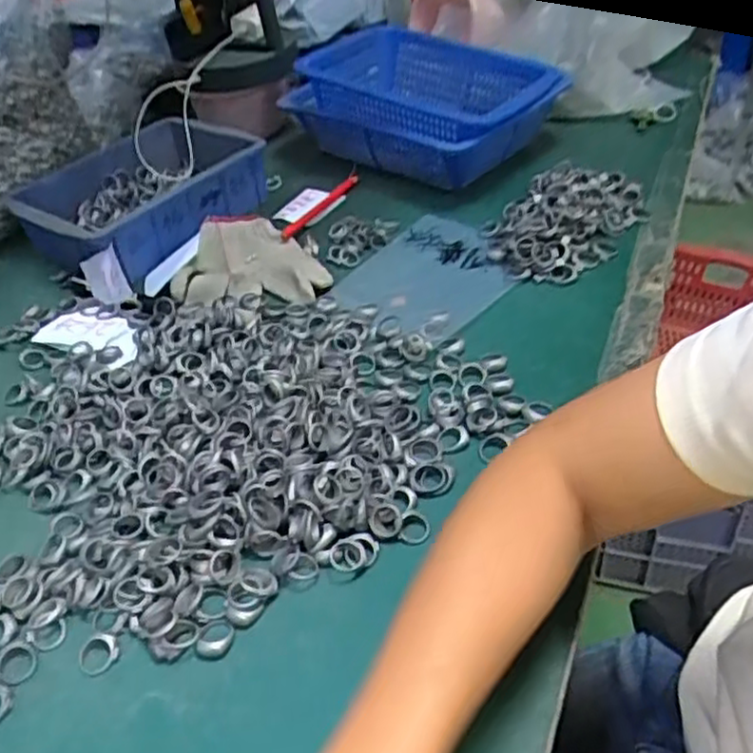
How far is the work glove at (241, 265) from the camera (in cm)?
74.1
